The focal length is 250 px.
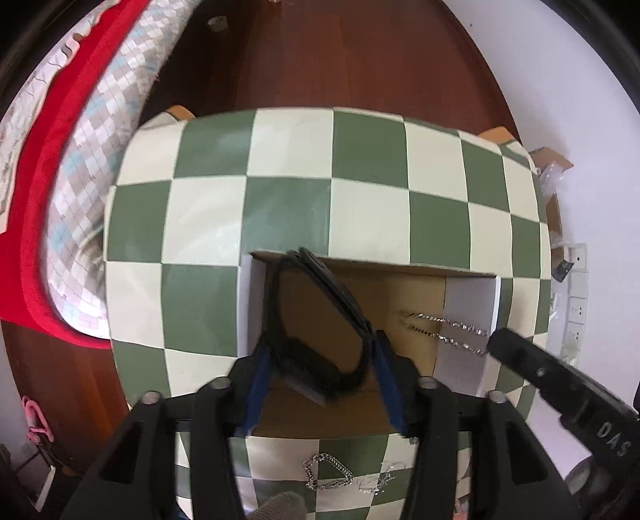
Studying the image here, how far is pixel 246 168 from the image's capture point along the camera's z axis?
0.651ft

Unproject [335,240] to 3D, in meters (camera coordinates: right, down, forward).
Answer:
(0.011, -0.026, 0.208)

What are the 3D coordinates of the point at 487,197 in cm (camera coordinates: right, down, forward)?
(19.4, -8.6, 23.0)

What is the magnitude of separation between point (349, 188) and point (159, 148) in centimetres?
19.8

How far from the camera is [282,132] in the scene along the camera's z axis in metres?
0.201

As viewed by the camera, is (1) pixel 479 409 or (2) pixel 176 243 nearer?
(1) pixel 479 409

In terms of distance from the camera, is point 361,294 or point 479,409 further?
point 361,294

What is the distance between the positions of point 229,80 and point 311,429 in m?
0.948

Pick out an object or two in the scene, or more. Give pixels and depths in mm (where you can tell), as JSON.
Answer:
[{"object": "silver chain", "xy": [444, 330]}, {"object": "black watch", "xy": [320, 316], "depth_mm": 206}, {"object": "open box", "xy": [400, 288], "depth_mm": 215}]

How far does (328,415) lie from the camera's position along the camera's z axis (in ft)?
0.544

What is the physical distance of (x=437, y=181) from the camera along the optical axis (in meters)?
0.221

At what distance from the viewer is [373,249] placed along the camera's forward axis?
0.213 meters

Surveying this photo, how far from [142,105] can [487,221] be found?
0.487m

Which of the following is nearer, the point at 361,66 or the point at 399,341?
the point at 399,341

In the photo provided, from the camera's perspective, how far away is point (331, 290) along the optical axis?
117 mm

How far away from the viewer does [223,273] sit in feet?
0.647

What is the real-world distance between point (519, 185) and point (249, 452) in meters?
0.465

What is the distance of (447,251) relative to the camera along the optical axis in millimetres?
222
